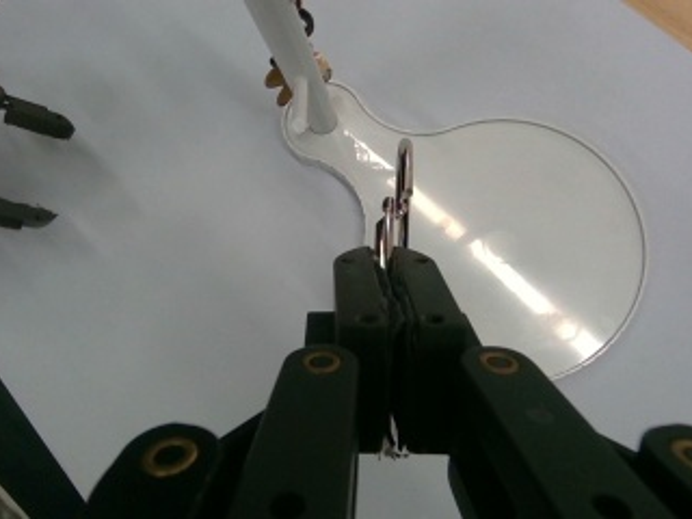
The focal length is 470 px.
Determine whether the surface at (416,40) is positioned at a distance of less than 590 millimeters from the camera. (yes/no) yes
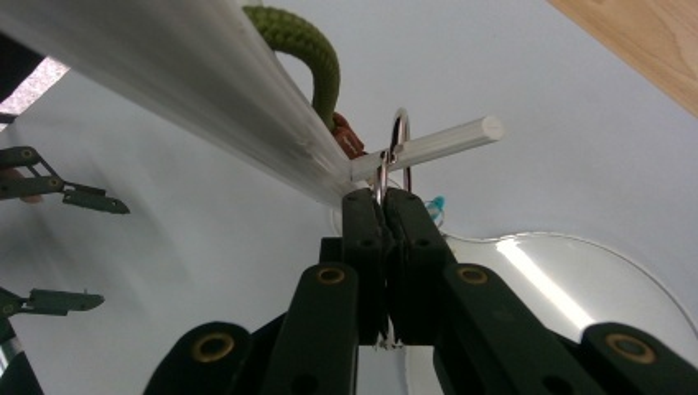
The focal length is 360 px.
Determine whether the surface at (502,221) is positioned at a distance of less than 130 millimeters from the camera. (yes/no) no
